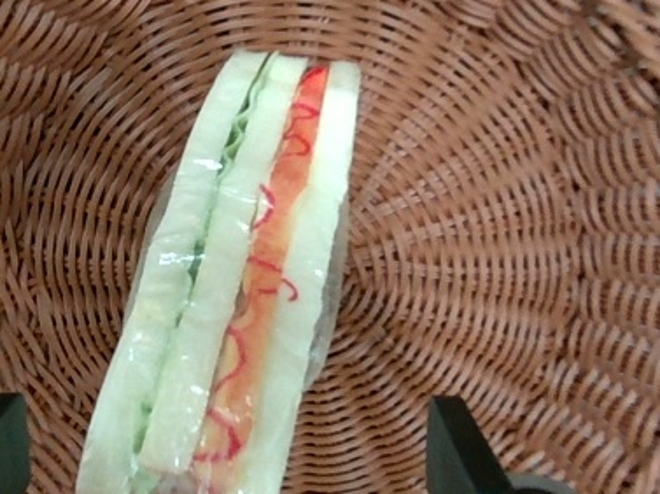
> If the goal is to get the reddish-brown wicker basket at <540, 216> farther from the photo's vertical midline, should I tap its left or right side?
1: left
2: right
1
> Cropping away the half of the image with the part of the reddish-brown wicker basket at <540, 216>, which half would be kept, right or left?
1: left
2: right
1
